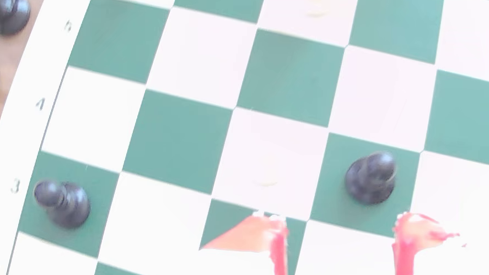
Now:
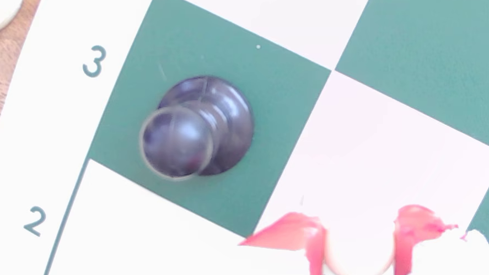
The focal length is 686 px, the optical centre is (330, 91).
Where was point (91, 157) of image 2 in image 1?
[20, 230]
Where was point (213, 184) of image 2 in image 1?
[73, 235]
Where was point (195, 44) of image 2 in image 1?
[57, 171]
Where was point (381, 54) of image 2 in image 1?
[137, 162]
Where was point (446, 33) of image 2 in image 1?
[165, 146]
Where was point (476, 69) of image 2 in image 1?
[182, 160]
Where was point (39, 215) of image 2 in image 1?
out of view
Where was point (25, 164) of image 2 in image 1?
out of view
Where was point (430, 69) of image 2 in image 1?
[160, 164]
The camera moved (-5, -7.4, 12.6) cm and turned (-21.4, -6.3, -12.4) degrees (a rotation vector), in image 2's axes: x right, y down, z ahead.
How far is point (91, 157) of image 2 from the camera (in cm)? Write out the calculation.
In image 1: (20, 230)
Lens distortion: too large to triangulate
Depth by eye ~ 12.7 cm
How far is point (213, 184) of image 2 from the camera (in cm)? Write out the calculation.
In image 1: (73, 235)
Lens distortion: too large to triangulate
Depth by eye ~ 12.7 cm
